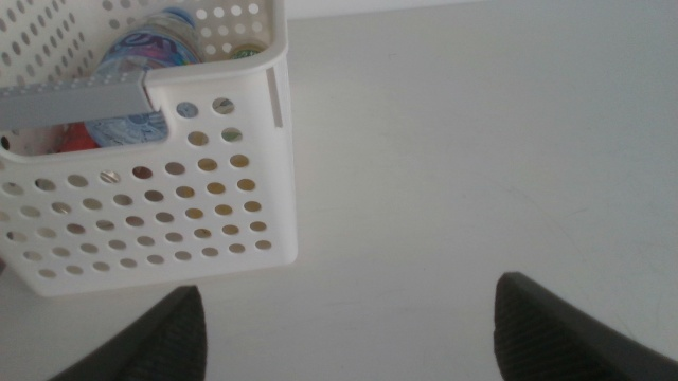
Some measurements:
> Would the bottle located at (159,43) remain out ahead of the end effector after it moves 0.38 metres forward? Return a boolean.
False
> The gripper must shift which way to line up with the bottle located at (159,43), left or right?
Left.
